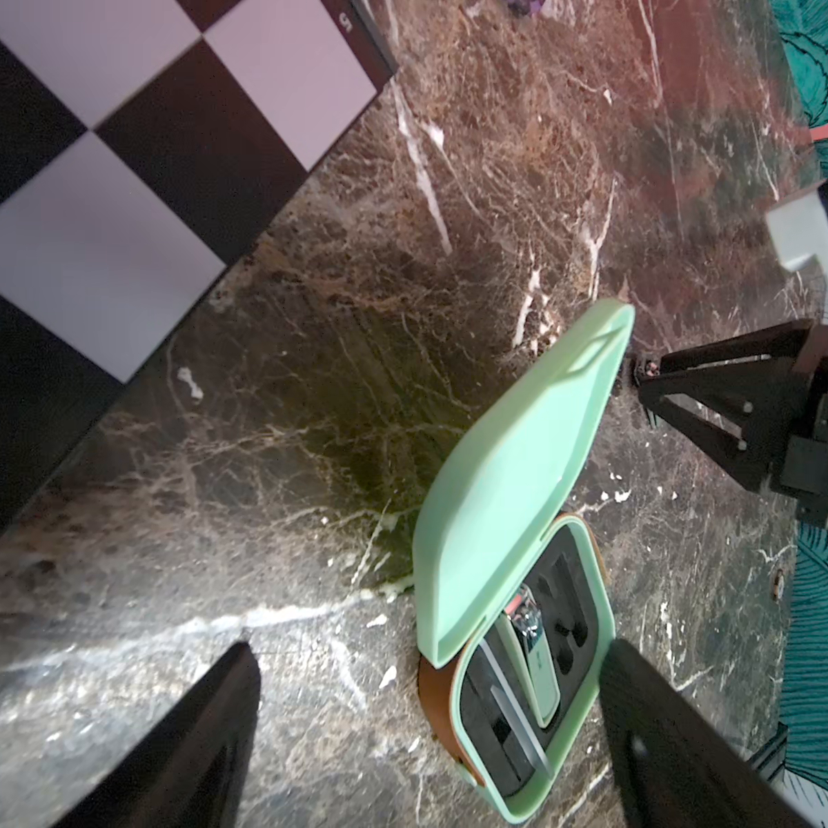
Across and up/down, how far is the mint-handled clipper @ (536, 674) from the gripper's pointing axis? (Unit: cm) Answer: right: 5.1, then down: 11.2
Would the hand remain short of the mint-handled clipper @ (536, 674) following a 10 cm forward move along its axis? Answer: no
